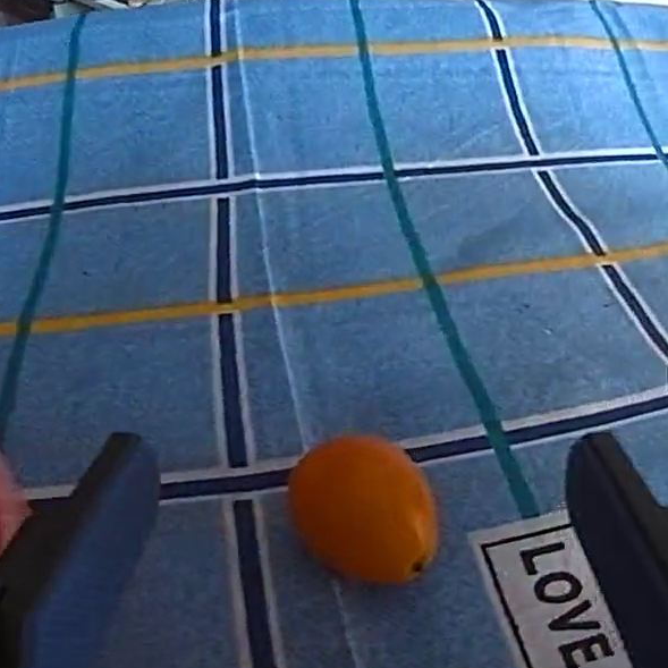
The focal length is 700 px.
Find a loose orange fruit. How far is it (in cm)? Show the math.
Position in the image: (365, 523)
Edges: (288, 513), (436, 507)
Size in pixels = sqrt((436 - 288)^2 + (513 - 507)^2) = 148 px
Real size ≈ 3.6 cm
Depth = focal length * real size / size in pixels = 700 * 3.6 / 148 = 17.0 cm
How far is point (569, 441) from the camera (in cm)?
20.4
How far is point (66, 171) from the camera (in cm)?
30.7
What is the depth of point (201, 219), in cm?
29.7
